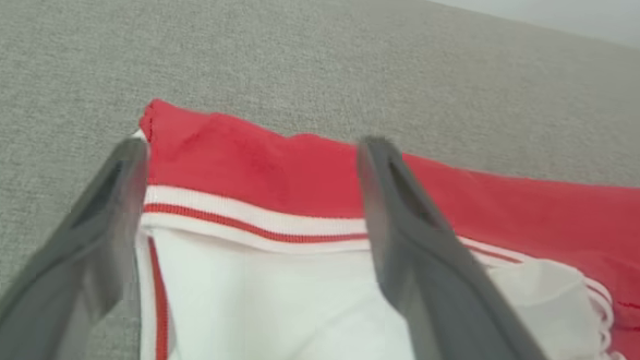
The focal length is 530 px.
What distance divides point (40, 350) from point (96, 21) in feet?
0.76

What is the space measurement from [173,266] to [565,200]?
0.18 meters

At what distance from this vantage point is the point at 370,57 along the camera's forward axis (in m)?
0.32

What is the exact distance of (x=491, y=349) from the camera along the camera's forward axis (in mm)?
71

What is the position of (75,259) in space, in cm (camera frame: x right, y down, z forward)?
(-3.6, 1.2, 7.4)

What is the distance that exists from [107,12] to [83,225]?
0.22 metres

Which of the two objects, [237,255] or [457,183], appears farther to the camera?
[457,183]

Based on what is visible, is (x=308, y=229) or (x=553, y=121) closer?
(x=308, y=229)

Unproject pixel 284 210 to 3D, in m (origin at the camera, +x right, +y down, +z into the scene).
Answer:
(-0.013, 0.011, 0.195)

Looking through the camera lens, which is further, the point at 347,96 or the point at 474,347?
the point at 347,96

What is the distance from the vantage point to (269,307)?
6.72 inches

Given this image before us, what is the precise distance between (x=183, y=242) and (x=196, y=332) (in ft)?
0.10

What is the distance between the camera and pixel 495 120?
0.30 m

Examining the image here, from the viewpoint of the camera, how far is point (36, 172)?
0.593 ft

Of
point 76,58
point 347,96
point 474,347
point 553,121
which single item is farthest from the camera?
point 553,121

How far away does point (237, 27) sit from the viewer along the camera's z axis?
11.52 inches

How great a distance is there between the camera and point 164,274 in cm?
16.8

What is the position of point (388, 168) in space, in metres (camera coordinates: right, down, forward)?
(0.012, -0.002, 0.099)

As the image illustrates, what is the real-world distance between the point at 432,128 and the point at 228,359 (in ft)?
0.55

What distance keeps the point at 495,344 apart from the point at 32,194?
0.16 meters

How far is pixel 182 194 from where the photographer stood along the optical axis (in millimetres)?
184

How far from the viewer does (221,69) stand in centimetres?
25.7

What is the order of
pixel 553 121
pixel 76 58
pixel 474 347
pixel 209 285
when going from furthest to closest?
pixel 553 121 → pixel 76 58 → pixel 209 285 → pixel 474 347
